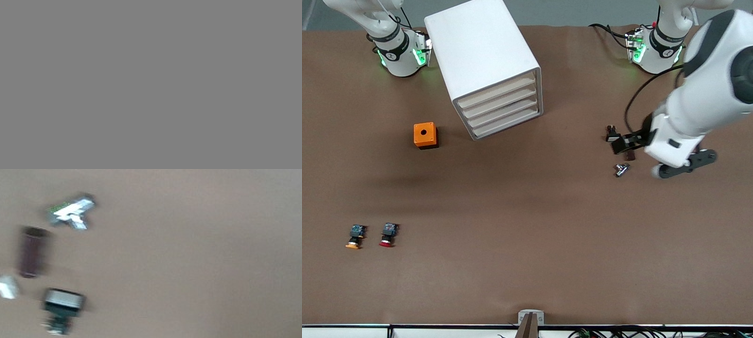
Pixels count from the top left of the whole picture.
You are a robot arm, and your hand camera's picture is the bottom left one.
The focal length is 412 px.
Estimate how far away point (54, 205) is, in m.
0.52
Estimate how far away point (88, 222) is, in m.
0.53
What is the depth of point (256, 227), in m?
0.55
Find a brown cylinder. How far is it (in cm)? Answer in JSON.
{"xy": [32, 251], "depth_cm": 51.9}
